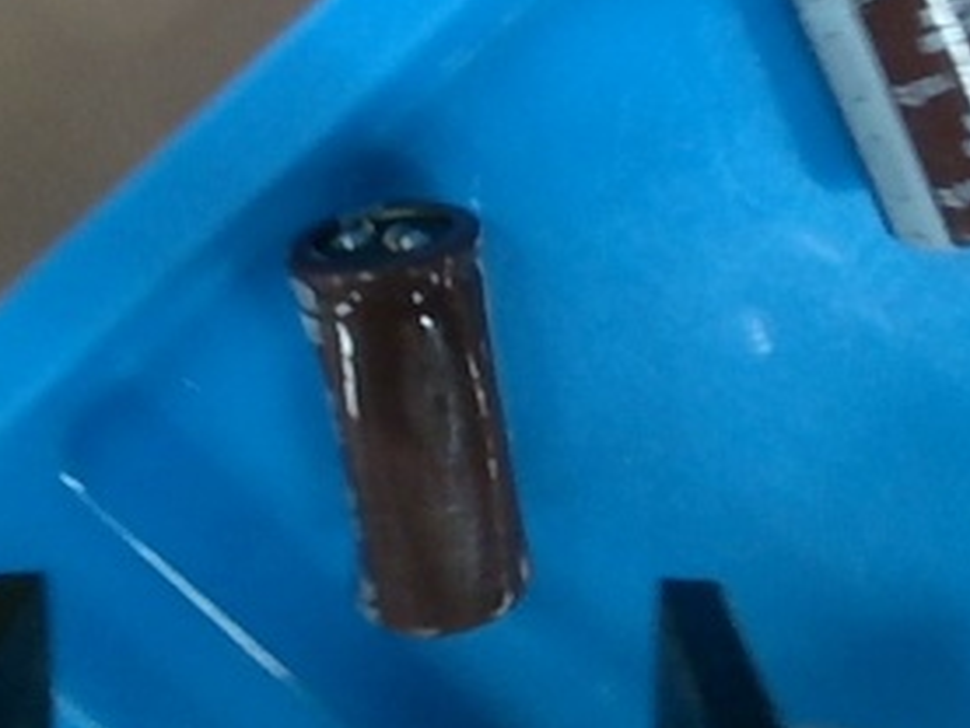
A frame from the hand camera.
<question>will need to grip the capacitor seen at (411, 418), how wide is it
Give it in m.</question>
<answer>about 0.024 m</answer>
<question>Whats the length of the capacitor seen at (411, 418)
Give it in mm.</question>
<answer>about 66 mm</answer>
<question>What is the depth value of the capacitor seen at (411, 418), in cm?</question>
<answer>about 19.9 cm</answer>
